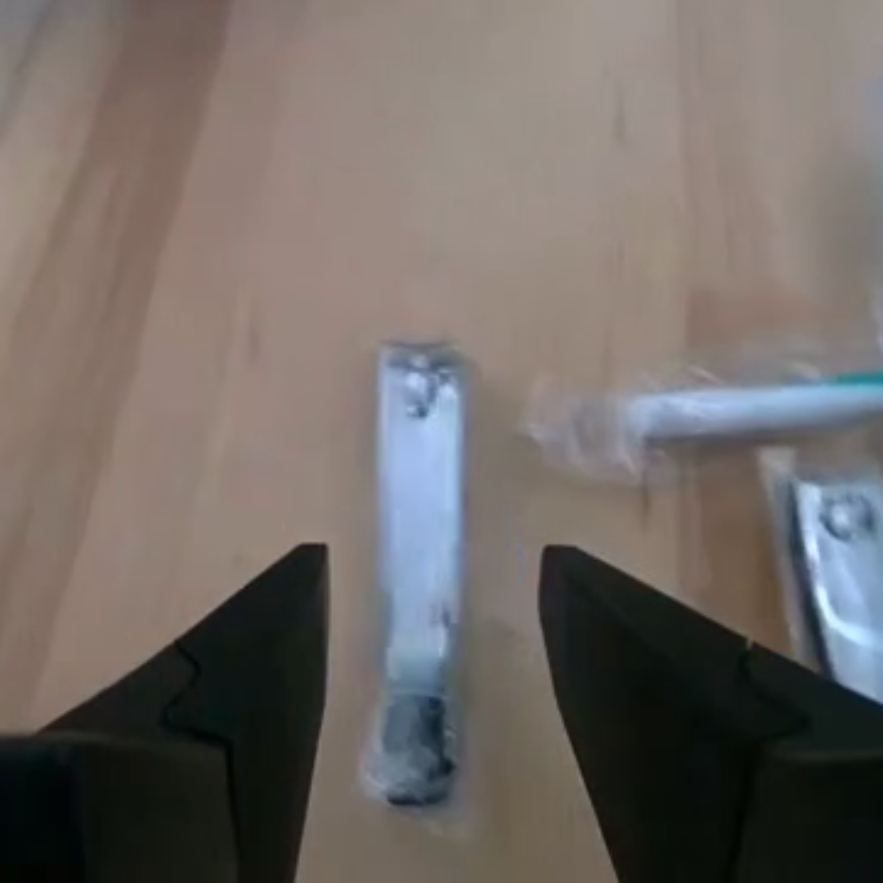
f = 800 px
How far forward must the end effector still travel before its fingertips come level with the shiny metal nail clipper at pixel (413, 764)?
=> 6 mm
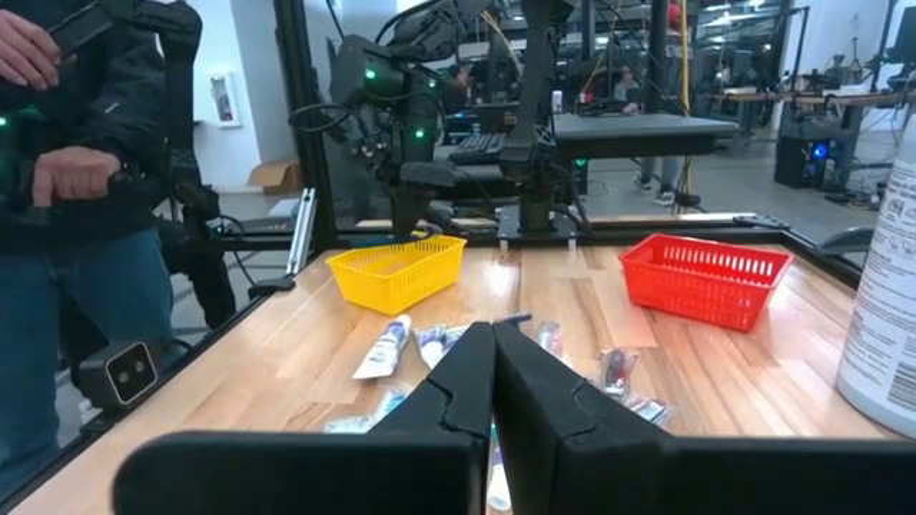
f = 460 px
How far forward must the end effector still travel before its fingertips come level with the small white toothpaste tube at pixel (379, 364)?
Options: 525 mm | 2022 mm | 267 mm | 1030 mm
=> 267 mm
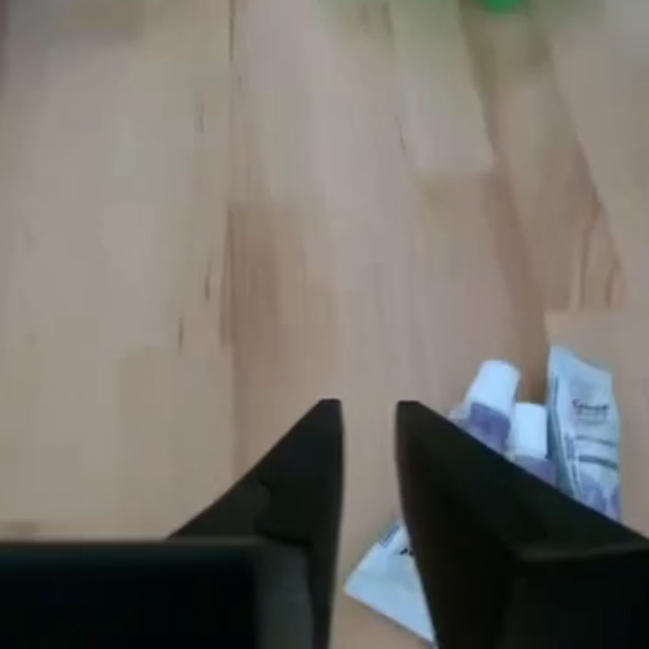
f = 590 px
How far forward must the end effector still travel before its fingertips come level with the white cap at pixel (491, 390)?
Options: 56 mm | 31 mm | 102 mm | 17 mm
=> 102 mm
